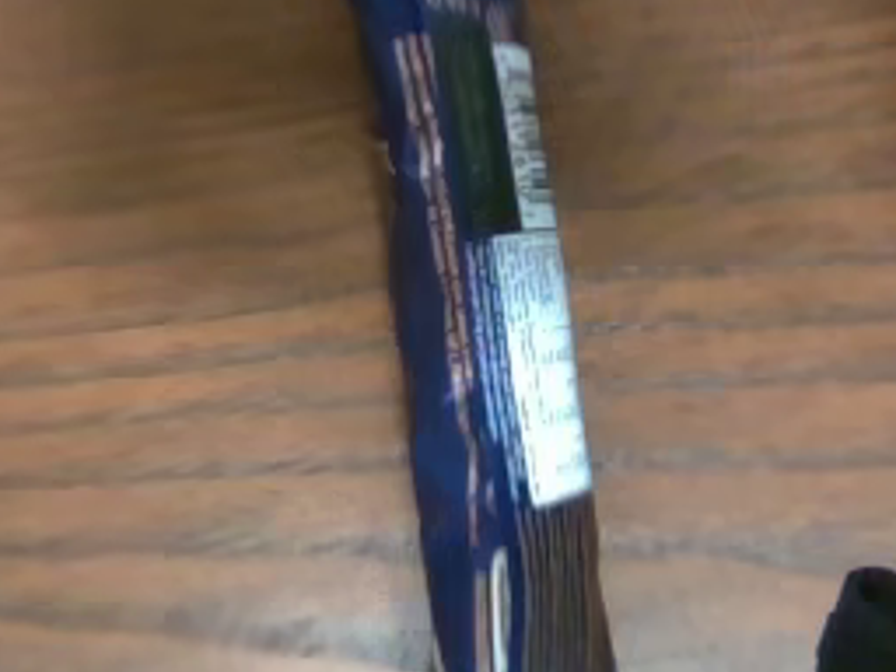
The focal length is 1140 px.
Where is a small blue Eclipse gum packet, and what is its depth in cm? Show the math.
Location: (481, 306)
Edges: (405, 356), (572, 339)
Apparent span = sqrt((572 - 405)**2 + (356 - 339)**2) = 168 px
Real span ~ 2.6 cm
Depth = focal length * real span / apparent span = 1140 * 2.6 / 168 = 17.6 cm
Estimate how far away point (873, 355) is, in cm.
19.1
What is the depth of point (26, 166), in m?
0.218
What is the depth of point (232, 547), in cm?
20.6
